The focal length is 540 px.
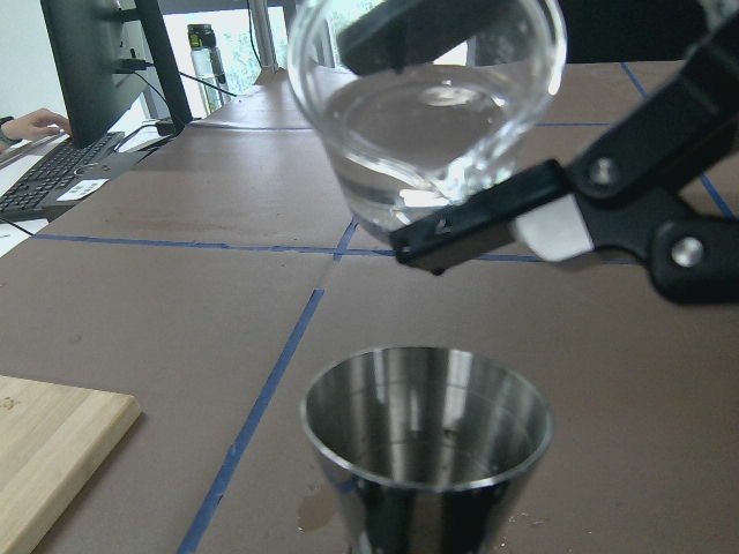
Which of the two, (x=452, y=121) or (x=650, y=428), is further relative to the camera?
(x=650, y=428)

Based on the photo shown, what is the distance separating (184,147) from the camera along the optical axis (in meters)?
0.905

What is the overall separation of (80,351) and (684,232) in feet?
1.597

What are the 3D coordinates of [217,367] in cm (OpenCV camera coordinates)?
(-12.3, 7.1, 43.3)

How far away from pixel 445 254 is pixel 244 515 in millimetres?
257

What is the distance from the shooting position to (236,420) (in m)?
0.384

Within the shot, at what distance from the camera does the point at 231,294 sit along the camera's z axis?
1.703 ft

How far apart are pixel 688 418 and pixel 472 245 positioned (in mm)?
307

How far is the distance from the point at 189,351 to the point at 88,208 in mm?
386

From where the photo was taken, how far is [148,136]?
1.241 meters

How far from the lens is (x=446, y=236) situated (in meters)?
0.127

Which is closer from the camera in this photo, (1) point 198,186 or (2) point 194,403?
(2) point 194,403

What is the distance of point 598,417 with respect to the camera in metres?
0.359

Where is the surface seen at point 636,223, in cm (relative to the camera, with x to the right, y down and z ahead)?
(5.1, -1.1, 10.3)

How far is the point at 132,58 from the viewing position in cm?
101.5

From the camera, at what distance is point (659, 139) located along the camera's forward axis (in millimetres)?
100

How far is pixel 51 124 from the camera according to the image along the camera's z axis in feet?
4.091

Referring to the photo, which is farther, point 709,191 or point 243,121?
point 243,121

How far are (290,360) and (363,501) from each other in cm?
26.1

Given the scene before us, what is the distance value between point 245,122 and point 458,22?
0.938 meters

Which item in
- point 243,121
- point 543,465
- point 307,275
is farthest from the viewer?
point 243,121

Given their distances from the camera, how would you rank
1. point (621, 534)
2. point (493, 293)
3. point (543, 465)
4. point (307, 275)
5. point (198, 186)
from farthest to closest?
1. point (198, 186)
2. point (307, 275)
3. point (493, 293)
4. point (543, 465)
5. point (621, 534)

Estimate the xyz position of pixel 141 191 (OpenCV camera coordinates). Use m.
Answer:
(-0.323, -0.126, 0.759)
